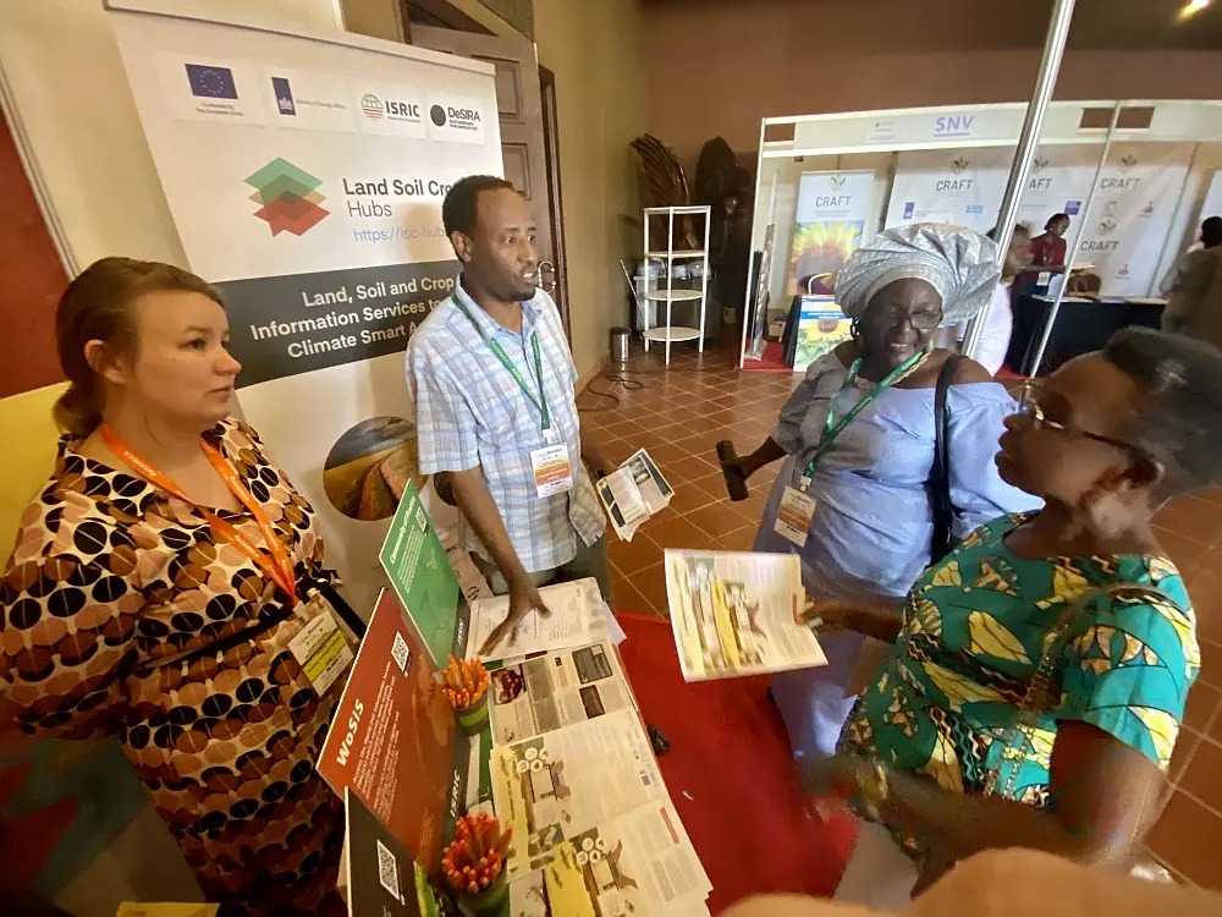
Q1. Is the eyeglasses at (1042,421) or is the grey head wrap the farther one from the camera?
A1. the grey head wrap

Q2. quick q: the open brochure in hand at (738,614) farther from cam than the spot at (243,611)? Reply YES or NO.
A2. YES

Q3. What's the camera's distance to the conference badge on green lanyard at (552,451)?
A3. 48 inches

Q4. From the camera's point of view, how much farther is the spot at (915,289) than the orange lanyard at (214,521)?
A4. 8 inches

Q5. What's the z-distance of the green lanyard at (513,368) from the camera?
A5. 45 inches

